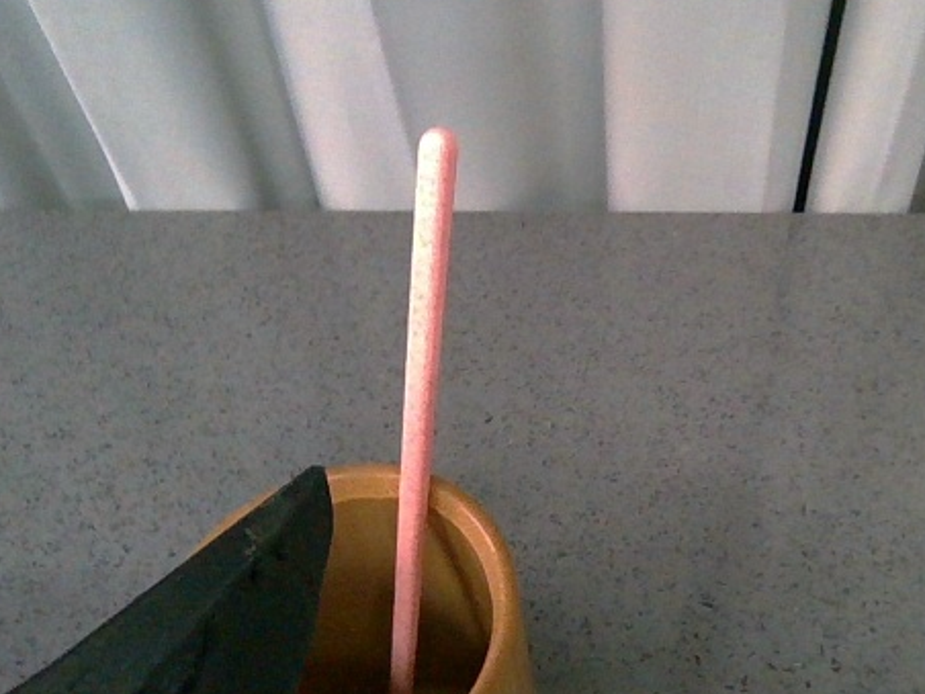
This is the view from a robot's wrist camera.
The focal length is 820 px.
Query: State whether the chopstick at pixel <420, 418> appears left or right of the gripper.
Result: Left.
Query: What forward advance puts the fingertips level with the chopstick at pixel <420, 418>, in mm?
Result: Estimated 81 millimeters.
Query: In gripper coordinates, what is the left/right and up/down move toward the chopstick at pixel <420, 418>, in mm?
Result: You'd move 48 millimeters to the left and 52 millimeters down.
